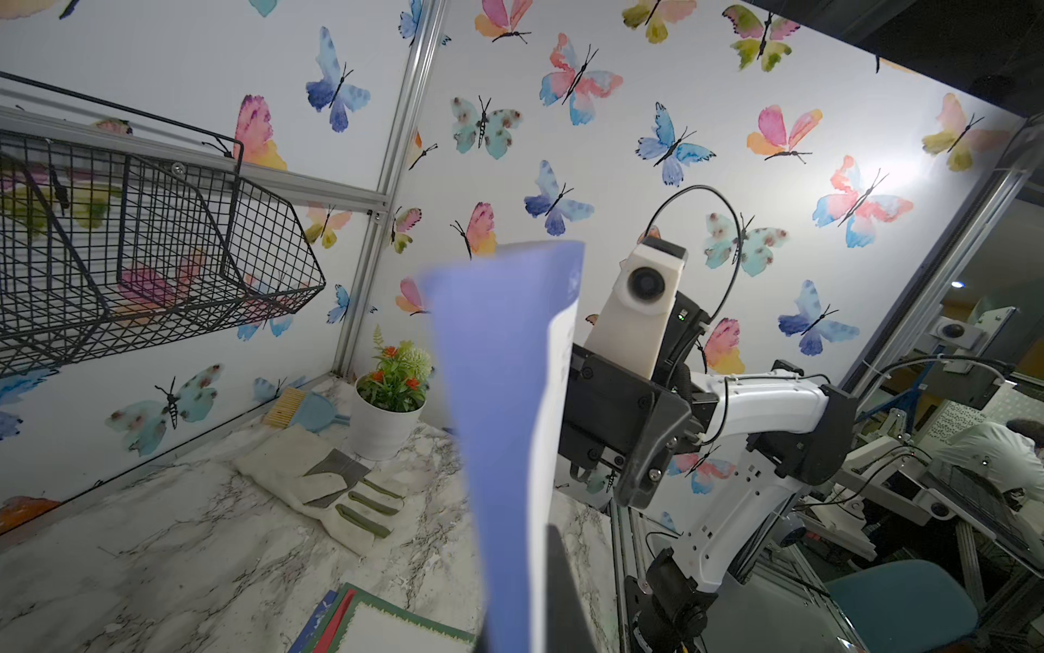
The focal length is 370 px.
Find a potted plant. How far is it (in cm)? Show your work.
Position in the image: (393, 388)
Edge pixels: (356, 386), (421, 409)
Size in the image = sqrt((421 - 356)**2 + (409 - 386)**2) = 69 px
Actual size ~ 12.4 cm
Depth = focal length * actual size / size in the image = 370 * 12.4 / 69 = 66.5 cm
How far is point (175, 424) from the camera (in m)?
0.550
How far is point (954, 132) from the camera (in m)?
0.627
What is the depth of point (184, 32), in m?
0.369
